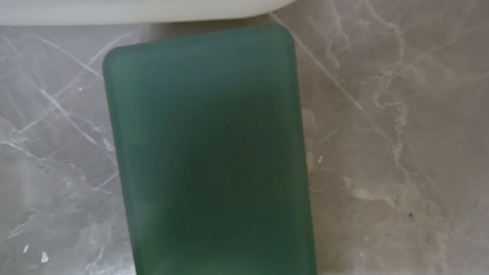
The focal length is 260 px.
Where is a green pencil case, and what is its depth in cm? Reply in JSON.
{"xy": [213, 183], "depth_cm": 9.9}
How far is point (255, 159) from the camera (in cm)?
9.8
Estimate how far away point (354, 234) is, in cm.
12.6
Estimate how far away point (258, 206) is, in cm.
9.9
